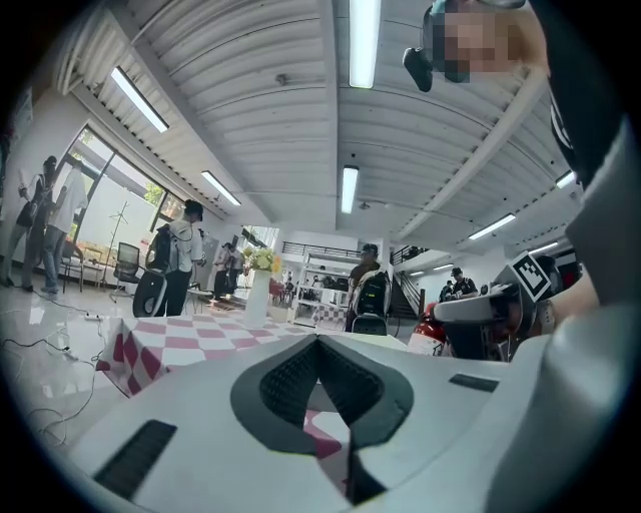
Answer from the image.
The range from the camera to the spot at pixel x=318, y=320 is 2.09 m.
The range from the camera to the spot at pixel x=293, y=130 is 1.70 m.
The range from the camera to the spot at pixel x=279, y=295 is 5.52 m.
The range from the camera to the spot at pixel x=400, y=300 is 5.79 m.
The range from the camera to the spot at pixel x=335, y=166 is 2.02 m.
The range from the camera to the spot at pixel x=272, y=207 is 3.96 m.
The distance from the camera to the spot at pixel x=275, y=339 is 0.48 m.
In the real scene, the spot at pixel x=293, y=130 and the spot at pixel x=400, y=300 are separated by 6.56 m, point to point.
